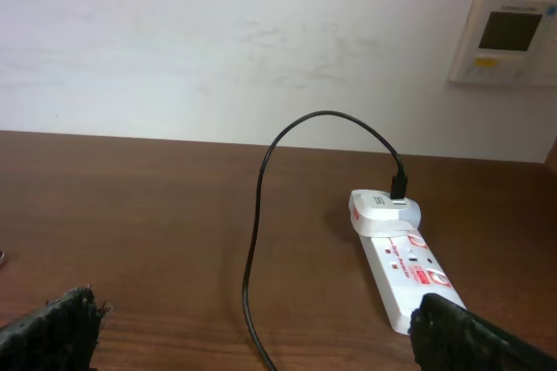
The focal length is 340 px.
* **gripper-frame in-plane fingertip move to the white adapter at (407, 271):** right 5.6 inches and down 5.4 inches
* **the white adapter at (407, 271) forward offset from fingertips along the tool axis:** 7.3 inches
